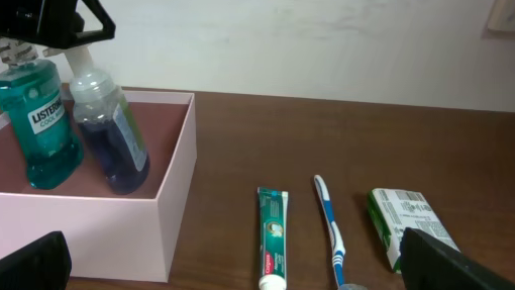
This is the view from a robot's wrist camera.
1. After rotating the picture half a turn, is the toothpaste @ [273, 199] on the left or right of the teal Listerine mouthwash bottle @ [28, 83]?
left
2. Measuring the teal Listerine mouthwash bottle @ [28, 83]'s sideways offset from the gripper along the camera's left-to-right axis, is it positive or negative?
negative
